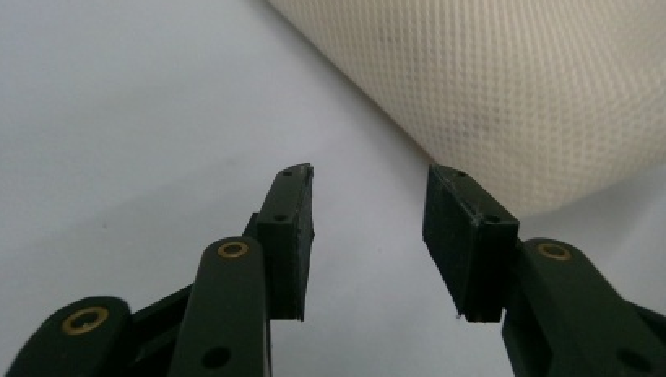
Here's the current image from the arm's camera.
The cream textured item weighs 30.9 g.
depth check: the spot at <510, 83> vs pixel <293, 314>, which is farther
spot at <510, 83>
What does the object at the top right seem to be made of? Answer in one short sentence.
It seems to be made of a cream-coloured textured fabric.
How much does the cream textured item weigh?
30.9 g
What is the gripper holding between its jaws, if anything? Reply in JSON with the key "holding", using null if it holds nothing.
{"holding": null}
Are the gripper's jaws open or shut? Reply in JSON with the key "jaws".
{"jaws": "open"}
